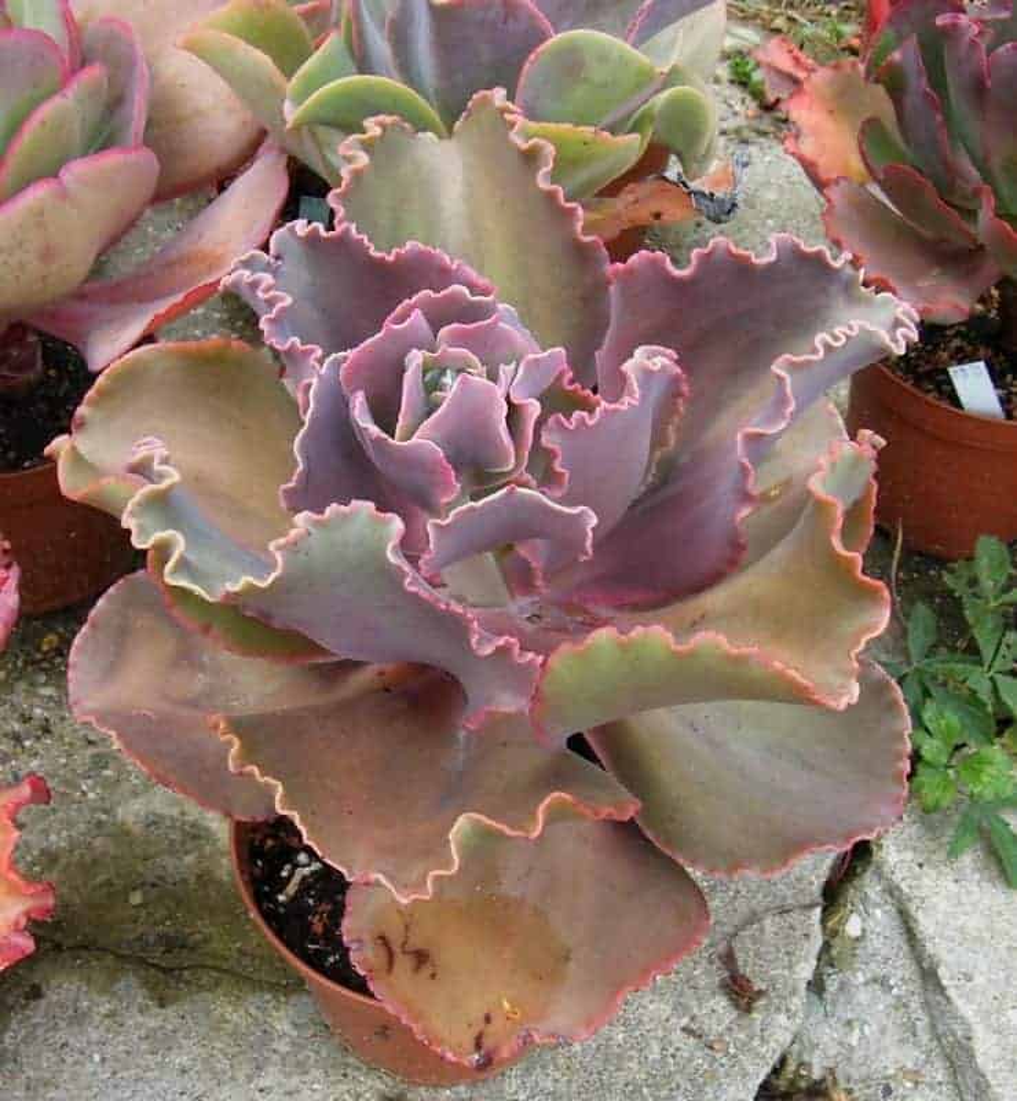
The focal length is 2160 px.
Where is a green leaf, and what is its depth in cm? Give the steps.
Pixel: (365, 105)
Edges: (302, 103), (432, 108)
Apparent span = √((432 − 302)² + (108 − 103)²) = 130 px
Actual span ≈ 5.1 cm
Depth = focal length × actual span / apparent span = 2160 × 5.1 / 130 = 84.7 cm
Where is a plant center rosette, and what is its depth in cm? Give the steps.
Pixel: (501, 586)
Edges: (336, 194), (680, 951)
Apparent span = √((680 − 336)² + (951 − 194)²) = 831 px
Actual span ≈ 26.7 cm
Depth = focal length × actual span / apparent span = 2160 × 26.7 / 831 = 69.4 cm
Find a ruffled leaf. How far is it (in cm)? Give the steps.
Pixel: (406, 774)
Edges: (233, 753), (633, 803)
Apparent span = √((633 − 233)² + (803 − 753)²) = 403 px
Actual span ≈ 12.8 cm
Depth = focal length × actual span / apparent span = 2160 × 12.8 / 403 = 68.6 cm
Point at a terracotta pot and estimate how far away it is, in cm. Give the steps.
Pixel: (354, 1006)
Edges: (230, 830), (434, 1083)
Apparent span = √((434 − 230)² + (1083 − 830)²) = 325 px
Actual span ≈ 12.5 cm
Depth = focal length × actual span / apparent span = 2160 × 12.5 / 325 = 83.1 cm
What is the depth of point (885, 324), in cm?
67.6
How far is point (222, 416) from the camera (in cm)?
72.2
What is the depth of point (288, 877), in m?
0.830
